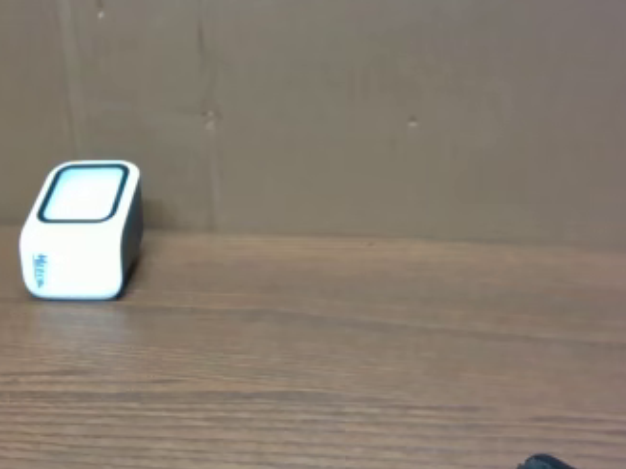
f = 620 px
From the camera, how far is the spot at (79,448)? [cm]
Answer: 34.9 cm
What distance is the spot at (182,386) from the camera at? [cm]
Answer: 40.9 cm
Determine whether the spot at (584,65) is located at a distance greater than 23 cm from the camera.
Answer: yep
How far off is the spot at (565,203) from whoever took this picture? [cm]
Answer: 61.1 cm
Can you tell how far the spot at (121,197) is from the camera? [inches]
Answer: 20.8 in
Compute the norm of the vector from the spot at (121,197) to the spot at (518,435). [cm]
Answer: 35.8 cm
